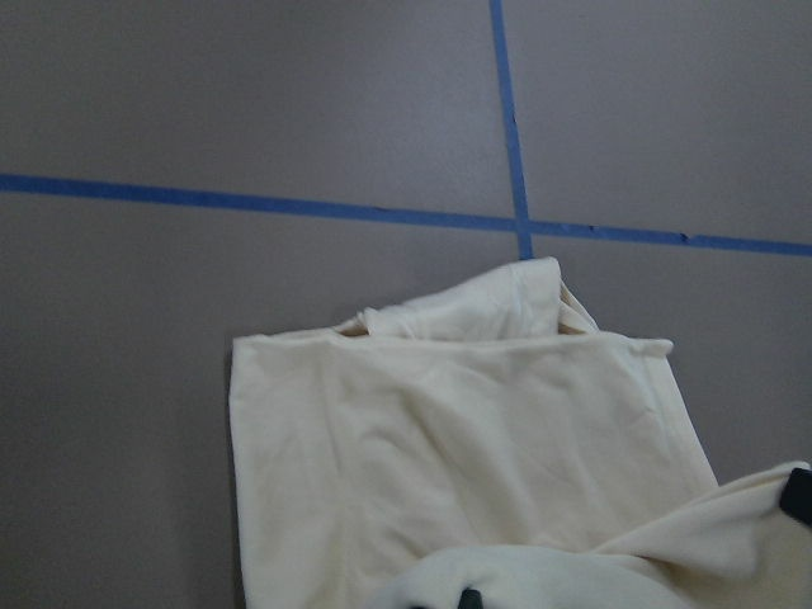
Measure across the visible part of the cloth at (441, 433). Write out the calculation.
Actual span ≈ 27.6 cm
Edges: (236, 475), (677, 387)
Span in pixels = √((677 − 236)² + (475 − 387)²) = 450 px
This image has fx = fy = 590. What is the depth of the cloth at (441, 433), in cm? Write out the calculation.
Distance from the camera = focal length × actual span / span in pixels = 590 × 27.6 / 450 = 36.2 cm
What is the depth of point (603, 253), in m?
0.406
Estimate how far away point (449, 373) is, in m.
0.342
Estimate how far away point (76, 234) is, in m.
0.323
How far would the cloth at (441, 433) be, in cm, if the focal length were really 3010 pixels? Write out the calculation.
Distance from the camera = focal length × actual span / span in pixels = 3010 × 27.6 / 450 = 184.6 cm
